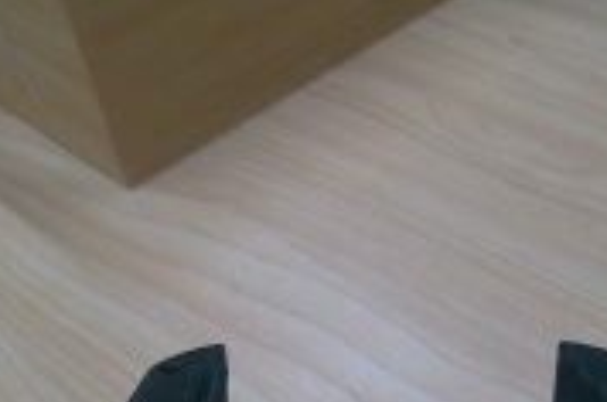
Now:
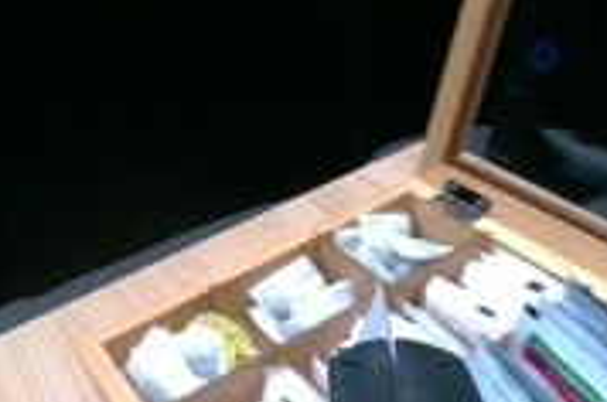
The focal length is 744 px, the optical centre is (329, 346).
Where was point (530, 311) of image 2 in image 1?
out of view
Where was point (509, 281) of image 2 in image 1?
out of view
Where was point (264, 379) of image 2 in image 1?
out of view
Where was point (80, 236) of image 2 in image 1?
out of view
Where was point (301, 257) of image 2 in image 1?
out of view
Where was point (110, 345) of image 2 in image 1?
out of view
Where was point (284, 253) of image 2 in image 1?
out of view
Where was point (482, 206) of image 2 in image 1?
out of view
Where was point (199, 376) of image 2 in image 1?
out of view
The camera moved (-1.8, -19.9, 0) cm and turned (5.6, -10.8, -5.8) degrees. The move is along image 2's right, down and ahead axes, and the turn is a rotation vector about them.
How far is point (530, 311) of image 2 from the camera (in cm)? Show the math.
Match in image 1: out of view, so can't triangulate
Estimated depth ≈ 33.8 cm
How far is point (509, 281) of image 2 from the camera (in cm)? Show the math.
Match in image 1: out of view, so can't triangulate
Estimated depth ≈ 38.5 cm
